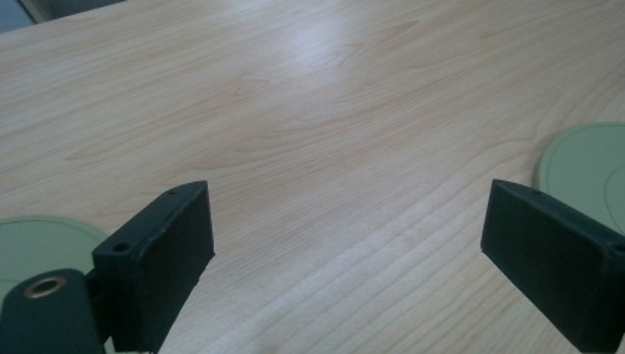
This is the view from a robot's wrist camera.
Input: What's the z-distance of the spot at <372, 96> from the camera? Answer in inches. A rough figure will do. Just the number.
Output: 10
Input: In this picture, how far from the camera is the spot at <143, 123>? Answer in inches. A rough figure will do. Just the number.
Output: 9
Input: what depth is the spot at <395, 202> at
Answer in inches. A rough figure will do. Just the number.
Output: 8
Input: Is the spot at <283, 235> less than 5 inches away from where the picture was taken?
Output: no
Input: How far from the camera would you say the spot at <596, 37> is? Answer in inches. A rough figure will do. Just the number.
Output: 12
